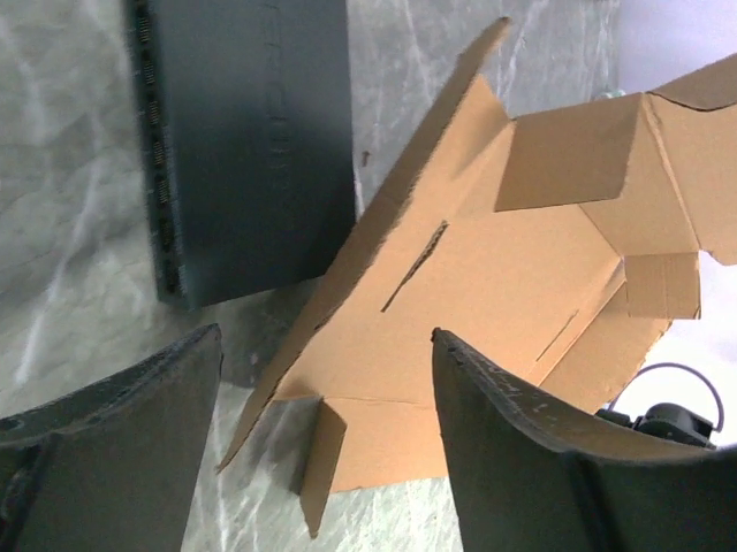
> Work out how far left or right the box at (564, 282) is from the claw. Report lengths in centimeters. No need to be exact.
My estimate is 18 cm to the right.
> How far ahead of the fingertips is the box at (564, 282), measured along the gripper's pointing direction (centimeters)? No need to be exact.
17 cm or so.
